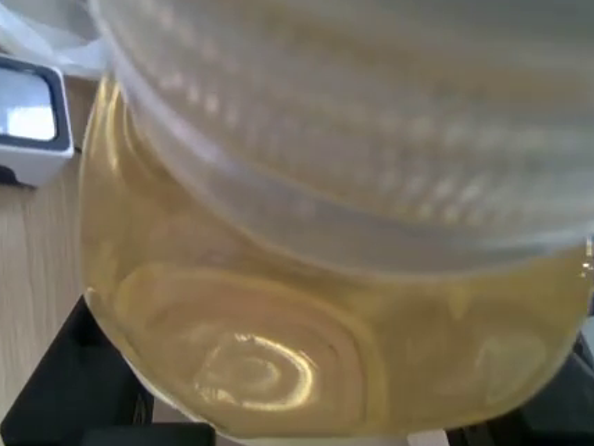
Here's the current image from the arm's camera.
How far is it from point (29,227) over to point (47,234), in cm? 1.8 centimeters.
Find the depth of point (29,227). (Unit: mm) 387 millimeters.
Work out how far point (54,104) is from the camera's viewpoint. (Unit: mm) 378 millimeters.
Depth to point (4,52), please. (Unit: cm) 41.3 centimeters.
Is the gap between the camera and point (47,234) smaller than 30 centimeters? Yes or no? No.
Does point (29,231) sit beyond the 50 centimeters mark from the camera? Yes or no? No.
